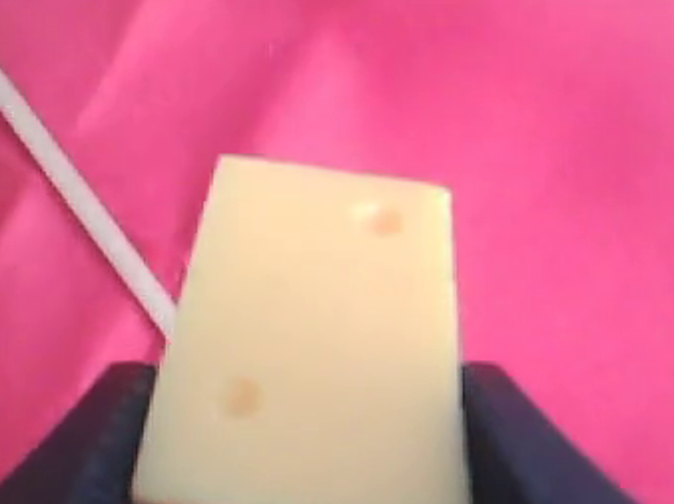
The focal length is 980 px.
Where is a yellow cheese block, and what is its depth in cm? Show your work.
Pixel: (304, 455)
Opposite edges: (163, 362), (459, 405)
Size in the image = √((459 − 163)² + (405 − 362)²) = 299 px
True size ≈ 3.2 cm
Depth = focal length × true size ÷ size in the image = 980 × 3.2 ÷ 299 = 10.5 cm
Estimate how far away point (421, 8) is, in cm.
26.0
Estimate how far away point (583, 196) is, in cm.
25.0
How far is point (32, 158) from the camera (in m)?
0.271
